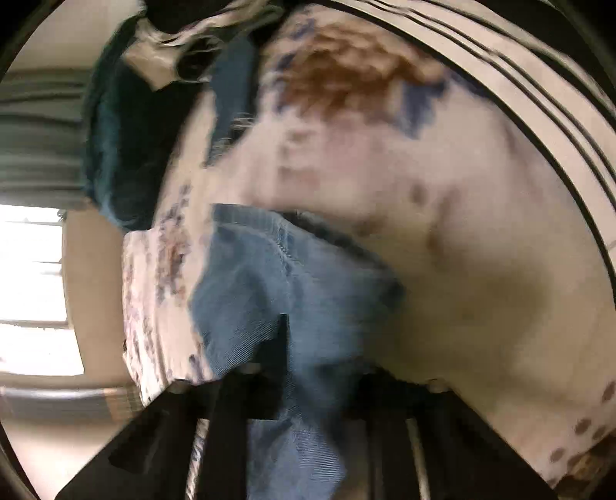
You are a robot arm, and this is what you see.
I need to know which of point <356, 235> and point <431, 350> is farther from the camera.
Point <356, 235>
I need to know which of point <282, 193> and point <462, 372> is farther from the camera.
Point <282, 193>
I need to know which of point <363, 242> and point <419, 367> is farther from the camera.
Point <363, 242>
Where along the depth axis is point <205, 394>, counting from the camera in cm?
About 7 cm
How long would a straight line from point <419, 367> to point <356, 235> be in cm?
About 7 cm
